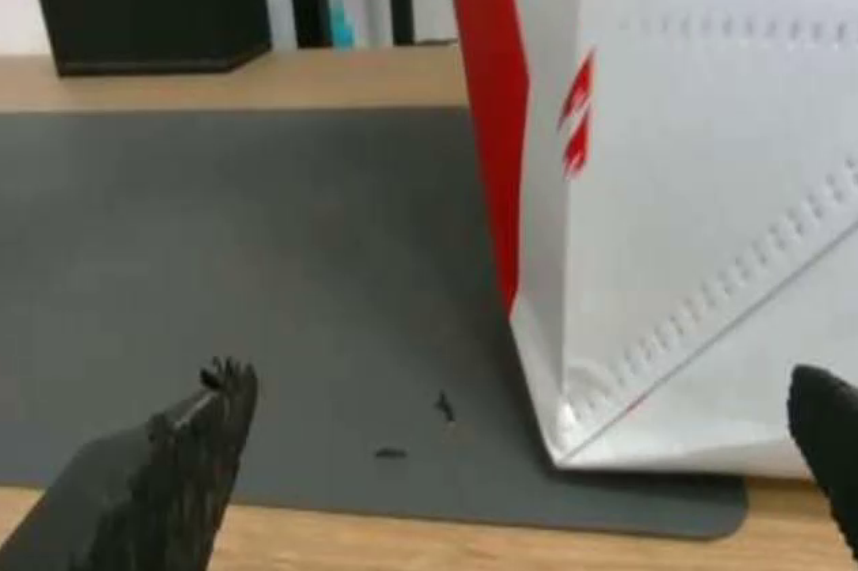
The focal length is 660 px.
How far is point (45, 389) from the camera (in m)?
0.26
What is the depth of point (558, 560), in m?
0.20
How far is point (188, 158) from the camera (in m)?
0.47
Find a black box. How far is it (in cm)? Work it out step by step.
Location: (132, 6)
Opposite edges: (44, 12), (265, 1)
Size in pixels = √((265 − 44)² + (12 − 1)²) = 221 px
True size ≈ 22.7 cm
Depth = focal length × true size / size in pixels = 660 × 22.7 / 221 = 67.8 cm
